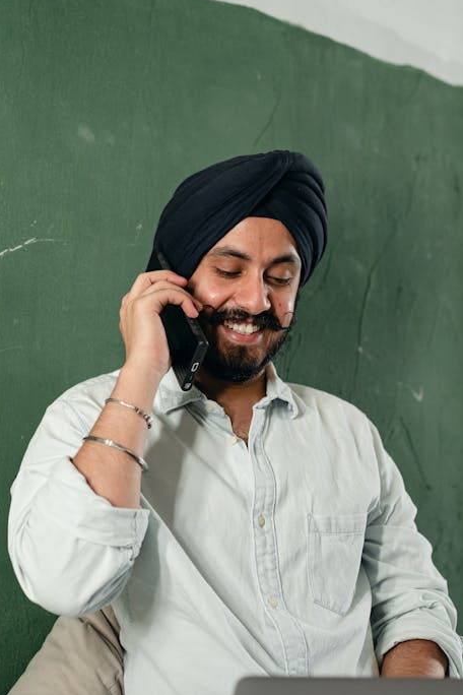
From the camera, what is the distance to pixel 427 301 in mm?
2263

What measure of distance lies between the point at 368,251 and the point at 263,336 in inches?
26.9

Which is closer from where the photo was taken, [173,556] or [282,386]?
[173,556]

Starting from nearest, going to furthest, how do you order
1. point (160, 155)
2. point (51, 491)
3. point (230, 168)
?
point (51, 491) < point (230, 168) < point (160, 155)

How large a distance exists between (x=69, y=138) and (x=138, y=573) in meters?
0.79

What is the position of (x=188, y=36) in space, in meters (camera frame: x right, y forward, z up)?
(-0.08, 1.88, 0.60)

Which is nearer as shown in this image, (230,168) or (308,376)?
(230,168)

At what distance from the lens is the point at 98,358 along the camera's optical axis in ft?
5.64

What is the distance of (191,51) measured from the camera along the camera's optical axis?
1.88 meters

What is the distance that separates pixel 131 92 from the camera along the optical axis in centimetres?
179

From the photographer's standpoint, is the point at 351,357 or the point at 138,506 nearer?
the point at 138,506

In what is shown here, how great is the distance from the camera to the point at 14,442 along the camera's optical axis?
161cm

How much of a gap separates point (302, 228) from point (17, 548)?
0.70m

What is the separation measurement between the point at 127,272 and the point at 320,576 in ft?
2.20

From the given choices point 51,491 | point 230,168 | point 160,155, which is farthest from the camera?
point 160,155

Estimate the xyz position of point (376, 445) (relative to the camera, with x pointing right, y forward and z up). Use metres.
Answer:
(0.26, 1.67, -0.17)

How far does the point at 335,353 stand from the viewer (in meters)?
2.08

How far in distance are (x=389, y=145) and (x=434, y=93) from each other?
0.71 feet

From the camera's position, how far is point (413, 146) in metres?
2.26

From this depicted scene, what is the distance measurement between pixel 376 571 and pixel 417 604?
10 centimetres

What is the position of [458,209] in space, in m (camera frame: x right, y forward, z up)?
(0.56, 2.34, 0.34)

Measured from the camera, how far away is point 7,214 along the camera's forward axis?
64.2 inches

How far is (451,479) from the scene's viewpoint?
2.26 metres
